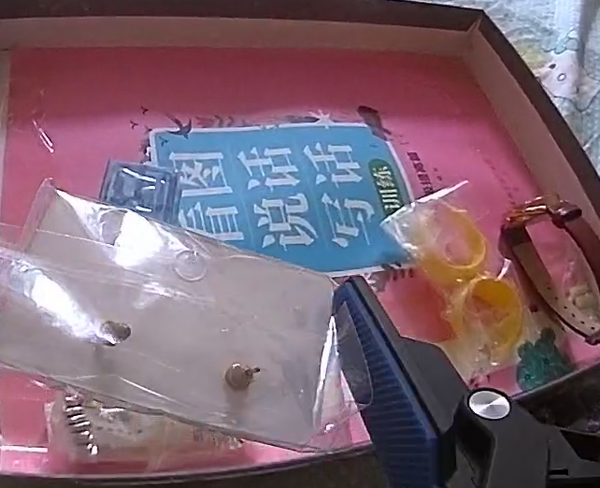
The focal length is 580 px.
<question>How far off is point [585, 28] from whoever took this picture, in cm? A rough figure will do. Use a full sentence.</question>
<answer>Relative to the camera, point [585, 28] sits at a depth of 43 cm.</answer>
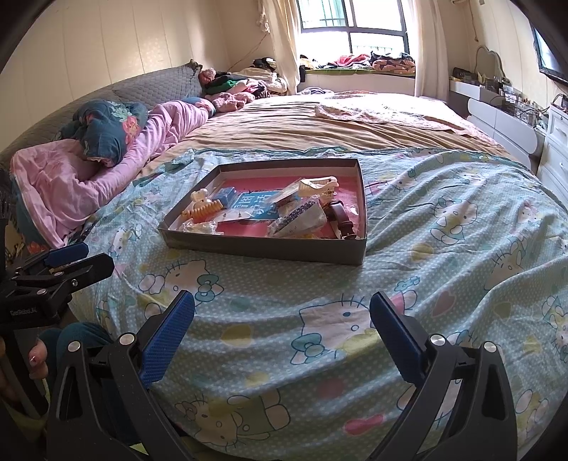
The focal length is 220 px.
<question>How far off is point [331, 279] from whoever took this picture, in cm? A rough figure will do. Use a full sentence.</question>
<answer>Relative to the camera, point [331, 279] sits at a depth of 23 cm.</answer>
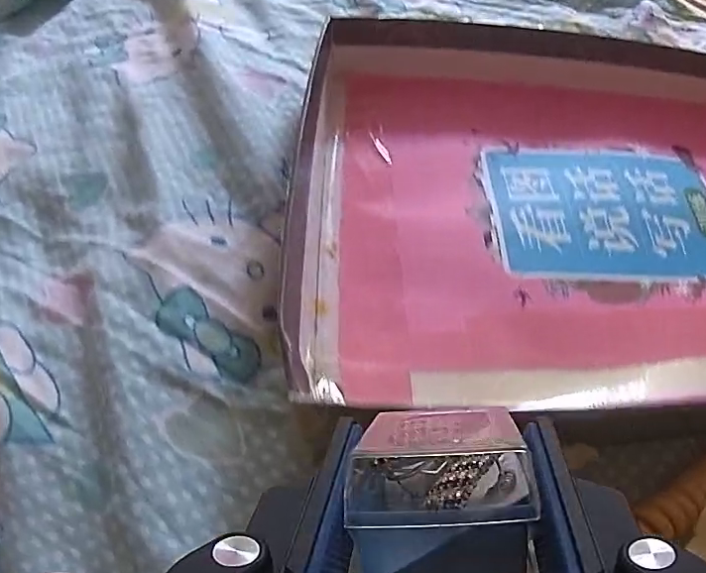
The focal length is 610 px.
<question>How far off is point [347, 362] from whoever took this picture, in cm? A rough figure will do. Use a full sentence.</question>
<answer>Relative to the camera, point [347, 362] sits at a depth of 22 cm.</answer>
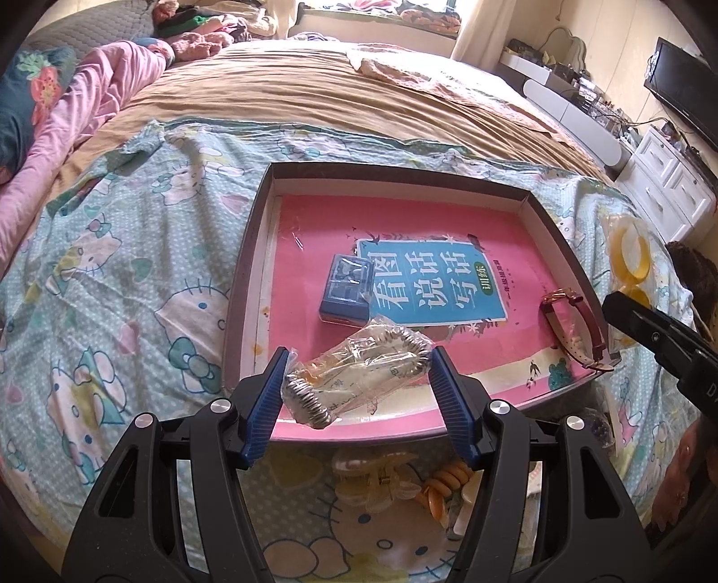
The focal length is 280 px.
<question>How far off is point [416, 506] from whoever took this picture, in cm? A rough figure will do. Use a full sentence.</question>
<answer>Relative to the camera, point [416, 506] sits at a depth of 12 cm.</answer>
